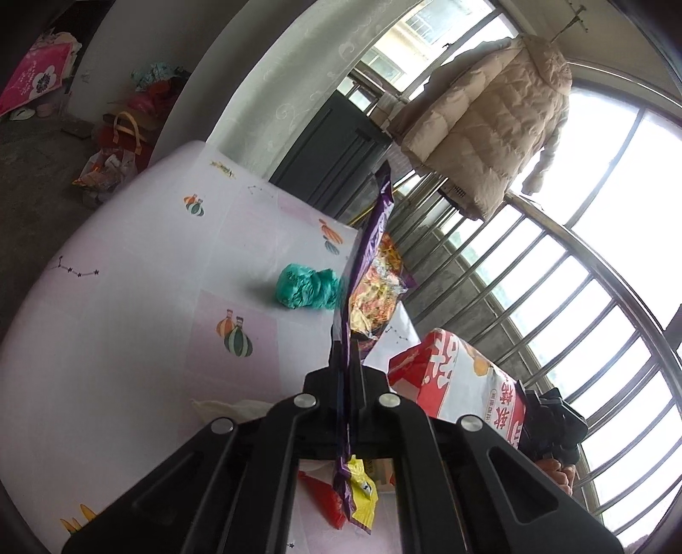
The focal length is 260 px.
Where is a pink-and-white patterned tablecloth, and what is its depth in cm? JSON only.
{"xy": [141, 272], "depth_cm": 19.0}
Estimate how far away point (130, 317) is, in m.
0.158
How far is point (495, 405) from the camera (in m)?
0.188
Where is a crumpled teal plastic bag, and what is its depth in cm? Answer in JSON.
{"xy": [308, 290], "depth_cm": 31.1}
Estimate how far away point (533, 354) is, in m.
0.769
